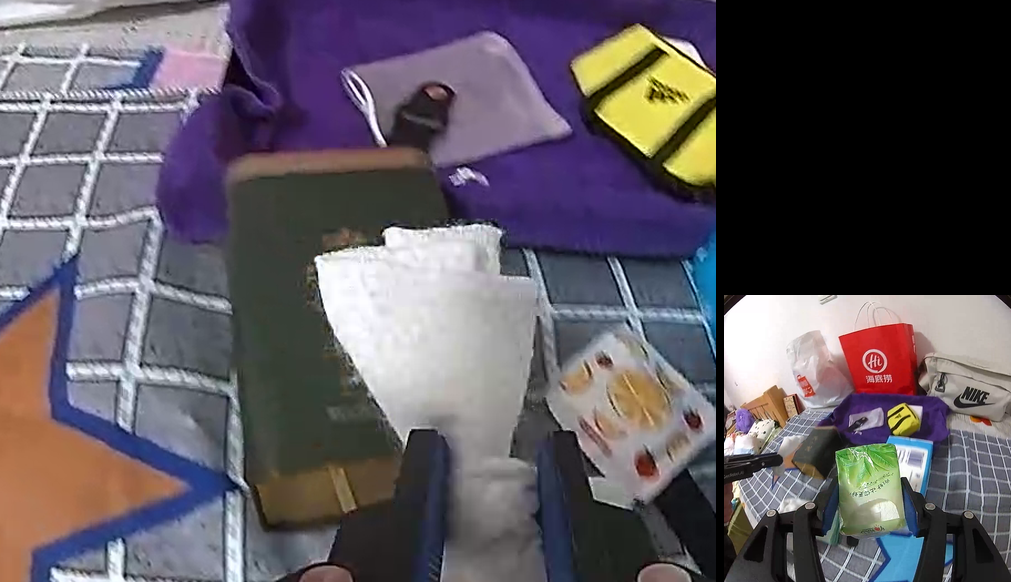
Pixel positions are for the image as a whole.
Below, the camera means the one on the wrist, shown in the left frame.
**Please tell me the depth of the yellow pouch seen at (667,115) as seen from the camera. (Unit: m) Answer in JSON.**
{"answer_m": 0.318}

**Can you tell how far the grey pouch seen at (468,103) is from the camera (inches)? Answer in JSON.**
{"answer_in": 13.8}

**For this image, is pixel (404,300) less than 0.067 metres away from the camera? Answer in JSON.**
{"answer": false}

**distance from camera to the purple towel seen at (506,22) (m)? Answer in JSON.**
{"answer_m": 0.410}

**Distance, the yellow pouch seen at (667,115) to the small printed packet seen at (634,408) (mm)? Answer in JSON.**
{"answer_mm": 161}

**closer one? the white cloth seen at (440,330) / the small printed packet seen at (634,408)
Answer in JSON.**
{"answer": "white cloth"}

